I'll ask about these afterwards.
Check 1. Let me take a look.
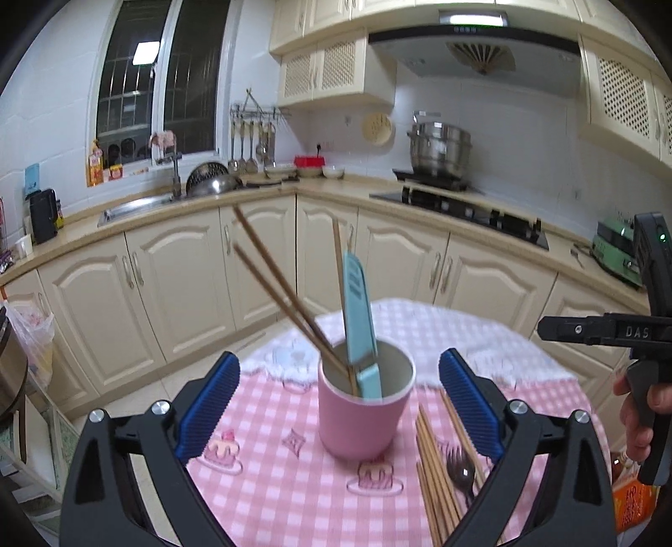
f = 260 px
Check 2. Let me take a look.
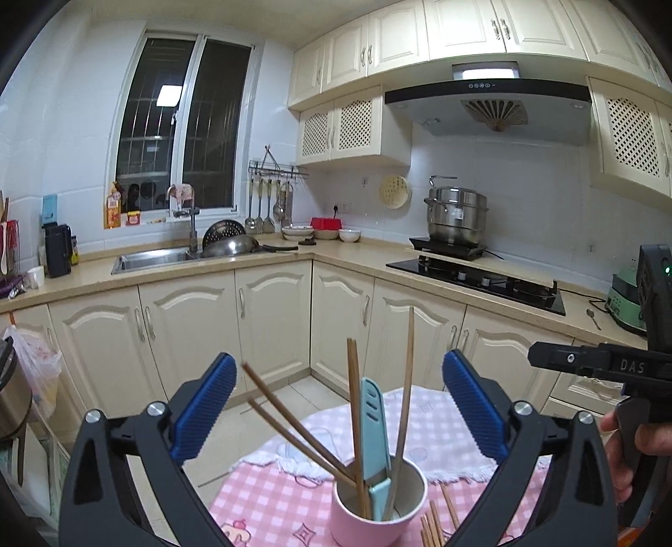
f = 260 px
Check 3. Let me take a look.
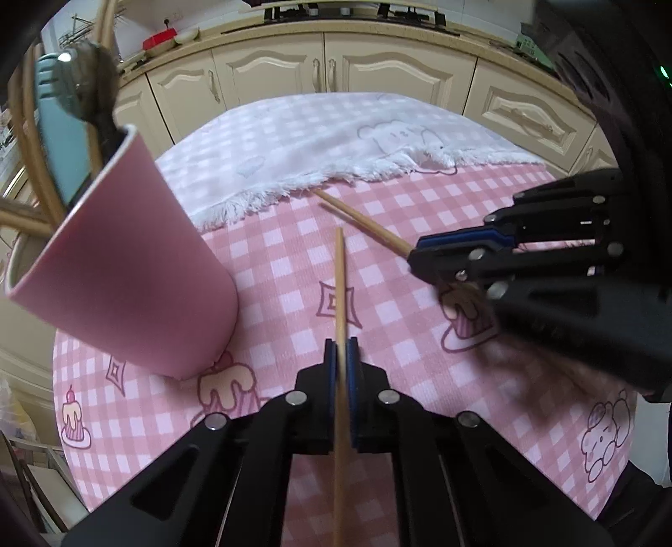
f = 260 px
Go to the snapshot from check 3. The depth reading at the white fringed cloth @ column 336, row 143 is 0.21 m.
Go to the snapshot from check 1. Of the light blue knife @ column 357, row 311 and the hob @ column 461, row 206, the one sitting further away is the hob.
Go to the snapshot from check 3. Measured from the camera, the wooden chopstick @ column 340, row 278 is 0.15 m away.
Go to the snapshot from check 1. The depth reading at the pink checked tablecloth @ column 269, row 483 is 0.19 m.
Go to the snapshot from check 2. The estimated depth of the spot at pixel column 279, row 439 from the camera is 0.32 m.
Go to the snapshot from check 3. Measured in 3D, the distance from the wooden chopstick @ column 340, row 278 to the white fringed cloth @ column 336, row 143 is 0.14 m.
